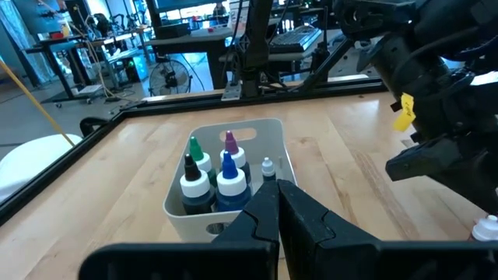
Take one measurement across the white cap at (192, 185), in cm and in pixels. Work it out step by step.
True size ≈ 2.7 cm
Endpoints: (181, 188), (208, 181)
Apparent size = √((208 − 181)² + (188 − 181)²) = 28 px
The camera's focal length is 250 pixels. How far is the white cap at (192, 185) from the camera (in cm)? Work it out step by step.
Depth = focal length × true size ÷ apparent size = 250 × 2.7 ÷ 28 = 24.1 cm
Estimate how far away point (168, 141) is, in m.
0.557
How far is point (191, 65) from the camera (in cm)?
327.4
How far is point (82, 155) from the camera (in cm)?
54.1
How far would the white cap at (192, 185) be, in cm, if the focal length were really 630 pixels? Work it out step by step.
Depth = focal length × true size ÷ apparent size = 630 × 2.7 ÷ 28 = 60.8 cm
